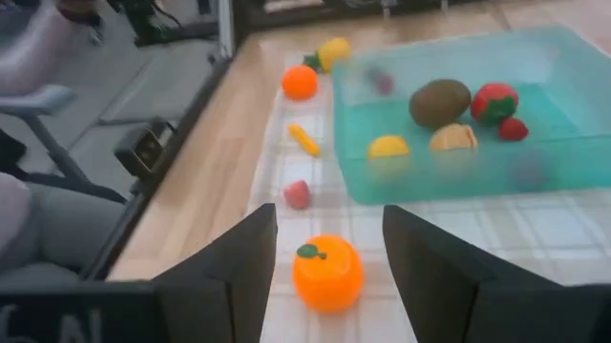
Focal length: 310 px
> Between the brown kiwi and the orange located at (327, 267), which sits farther from the robot's fingertips?
The brown kiwi.
> Please indicate whether the gripper jaws are to the right or left of the strawberry located at (512, 129) in the image.
Left.
> Look at the strawberry located at (512, 129). Is the orange located at (327, 267) farther from the camera than that, or closer?
Closer.
